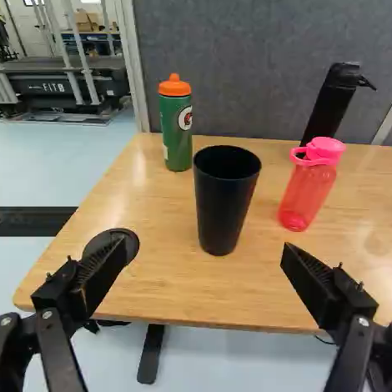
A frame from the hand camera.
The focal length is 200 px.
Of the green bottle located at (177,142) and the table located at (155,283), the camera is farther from the green bottle.
